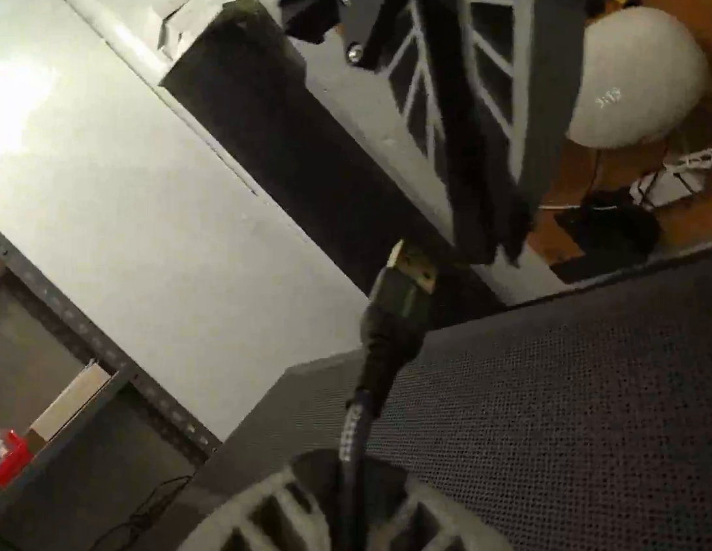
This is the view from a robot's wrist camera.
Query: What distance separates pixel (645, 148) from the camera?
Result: 117.2cm.
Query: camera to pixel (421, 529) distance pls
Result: 9.6cm.
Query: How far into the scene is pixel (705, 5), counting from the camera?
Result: 93.0cm.
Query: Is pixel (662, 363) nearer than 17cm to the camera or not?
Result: No.
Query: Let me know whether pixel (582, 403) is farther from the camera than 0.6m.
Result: No.
